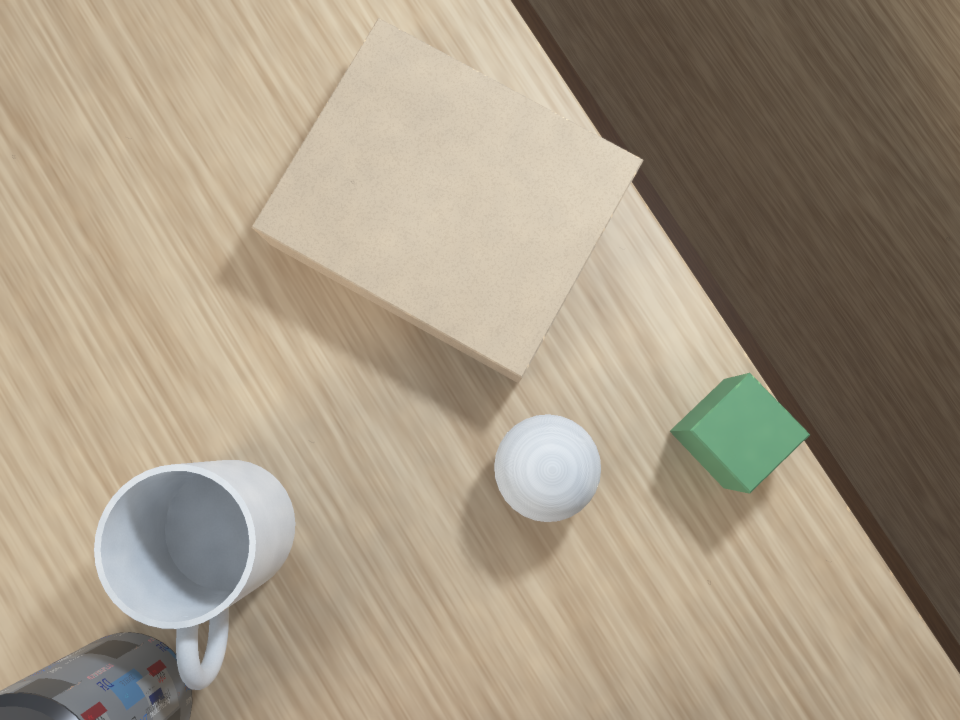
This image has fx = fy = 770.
Work out how far the mug at pixel (x=193, y=550) is from the camera's viewpoint.
a. 0.203 m
b. 0.429 m

b.

Please estimate how far the cube at pixel (x=739, y=433) lies from the box at pixel (x=447, y=199).
a. 0.112 m
b. 0.345 m
c. 0.197 m

c.

What's the camera's distance to the cube at pixel (x=739, y=433)?
a. 0.245 m
b. 0.396 m

b.

please estimate depth for the ball at pixel (x=547, y=468)
a. 0.381 m
b. 0.083 m
c. 0.138 m
d. 0.230 m

a.

Give me the depth of the box at pixel (x=447, y=199).
a. 0.203 m
b. 1.705 m
c. 0.413 m
d. 0.839 m

c.

how far away is the spot at (x=149, y=553) from the camera in this shot
a. 0.059 m
b. 0.113 m
c. 0.405 m
d. 0.214 m

c.

Distance from camera: which is greater, the spot at (x=284, y=247) or the spot at (x=84, y=694)?
a. the spot at (x=284, y=247)
b. the spot at (x=84, y=694)

a.

